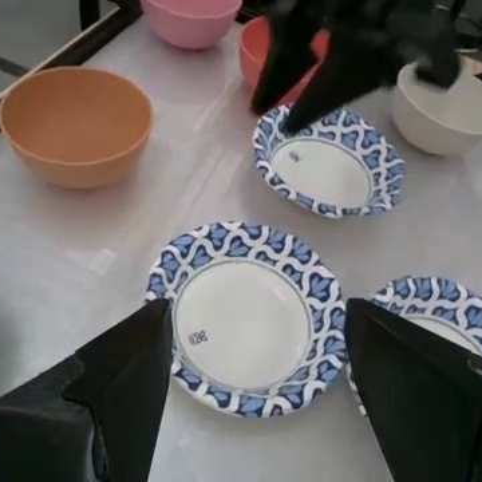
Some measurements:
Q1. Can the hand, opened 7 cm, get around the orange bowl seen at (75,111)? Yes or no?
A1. No.

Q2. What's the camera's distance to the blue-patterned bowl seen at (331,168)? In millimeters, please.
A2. About 568 mm.

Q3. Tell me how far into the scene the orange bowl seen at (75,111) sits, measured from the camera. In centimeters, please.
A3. About 50 cm.

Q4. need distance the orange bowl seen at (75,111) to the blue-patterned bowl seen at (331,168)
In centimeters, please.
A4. About 33 cm.

